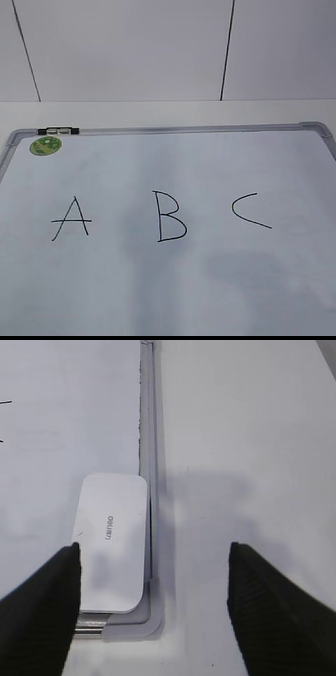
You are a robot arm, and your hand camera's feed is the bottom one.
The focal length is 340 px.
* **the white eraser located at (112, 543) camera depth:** 29.0 centimetres
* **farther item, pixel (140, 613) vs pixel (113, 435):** pixel (113, 435)
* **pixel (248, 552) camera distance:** 11.1 centimetres
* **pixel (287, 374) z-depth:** 51.6 centimetres
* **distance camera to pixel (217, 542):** 35.2 centimetres
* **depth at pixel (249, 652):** 10.3 centimetres
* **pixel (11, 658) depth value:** 6.3 centimetres
